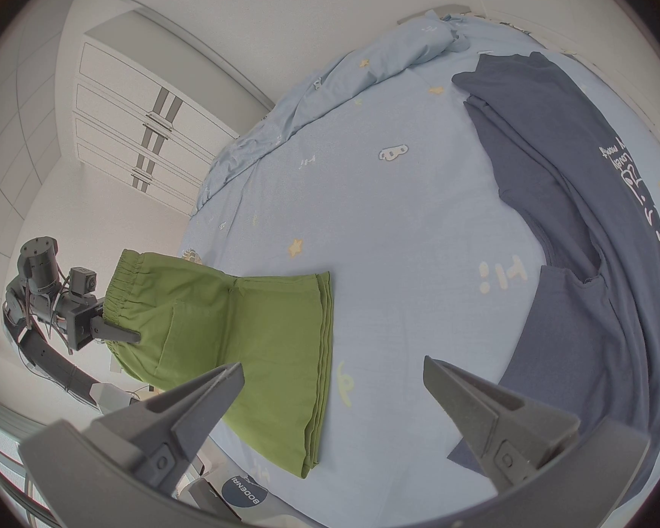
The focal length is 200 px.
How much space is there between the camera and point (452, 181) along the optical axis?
8.65 inches

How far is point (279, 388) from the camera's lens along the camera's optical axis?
0.247m

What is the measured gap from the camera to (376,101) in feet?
1.277

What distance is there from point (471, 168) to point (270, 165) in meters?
0.582

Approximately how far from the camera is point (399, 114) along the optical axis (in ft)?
1.064

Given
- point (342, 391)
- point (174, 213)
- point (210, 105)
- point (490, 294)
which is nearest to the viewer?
point (490, 294)

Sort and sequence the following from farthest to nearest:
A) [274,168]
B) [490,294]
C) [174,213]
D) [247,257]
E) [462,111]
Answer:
[174,213] → [274,168] → [247,257] → [462,111] → [490,294]

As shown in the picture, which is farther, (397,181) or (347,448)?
(397,181)

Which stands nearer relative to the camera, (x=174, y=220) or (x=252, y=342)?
(x=252, y=342)

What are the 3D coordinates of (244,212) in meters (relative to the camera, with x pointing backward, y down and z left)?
(-0.566, -0.161, 0.262)

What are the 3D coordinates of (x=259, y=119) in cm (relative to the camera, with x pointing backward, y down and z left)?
(-130.8, -116.1, 55.9)

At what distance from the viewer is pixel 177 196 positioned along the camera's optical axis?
179.1 cm

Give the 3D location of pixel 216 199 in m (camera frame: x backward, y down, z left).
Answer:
(-0.897, -0.334, 0.585)

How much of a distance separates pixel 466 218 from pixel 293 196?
1.135 ft

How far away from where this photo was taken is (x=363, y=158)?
33.6cm

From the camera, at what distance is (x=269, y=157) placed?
0.641m

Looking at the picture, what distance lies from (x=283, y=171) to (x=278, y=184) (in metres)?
0.047

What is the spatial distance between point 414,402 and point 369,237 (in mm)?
204

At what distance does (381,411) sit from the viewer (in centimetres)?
17.4

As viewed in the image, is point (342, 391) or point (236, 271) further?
point (236, 271)

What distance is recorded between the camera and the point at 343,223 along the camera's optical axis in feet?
1.001

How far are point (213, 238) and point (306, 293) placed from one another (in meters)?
0.570

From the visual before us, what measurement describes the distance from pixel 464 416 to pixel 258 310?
0.337 m
